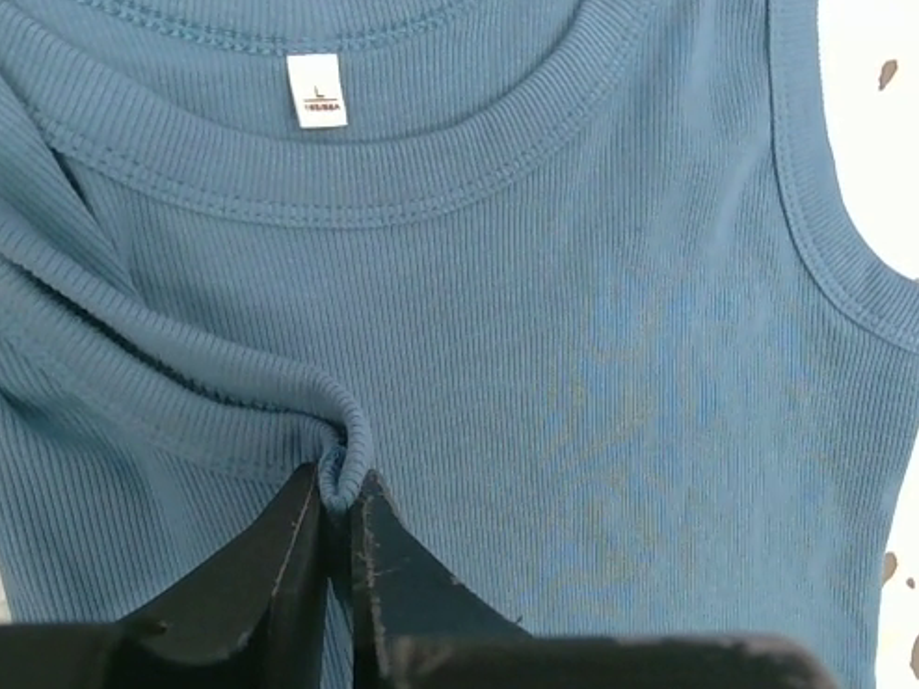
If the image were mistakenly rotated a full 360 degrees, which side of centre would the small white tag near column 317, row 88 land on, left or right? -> Left
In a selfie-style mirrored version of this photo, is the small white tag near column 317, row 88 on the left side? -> No
